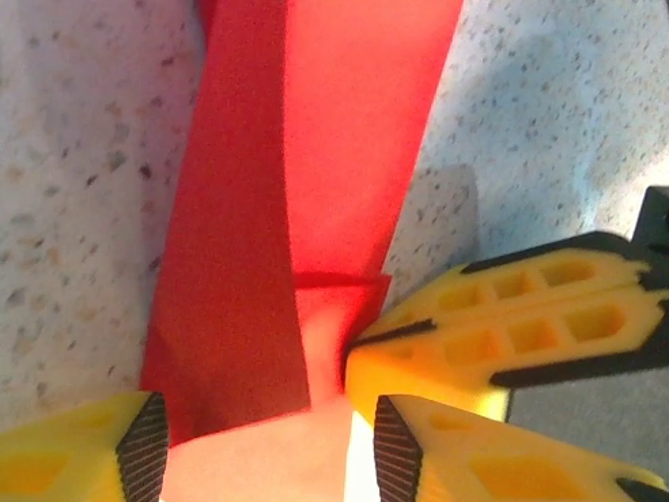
The left-right offset of the red paper at x=303, y=144 with respect to the end effector is 0.006 m to the right.
Aligning the fingers with the red paper at x=303, y=144, as seen in the wrist camera, takes a vertical move of 0.038 m up.
Measured along the approach axis, the fingertips are short of the red paper at x=303, y=144 by 0.036 m.
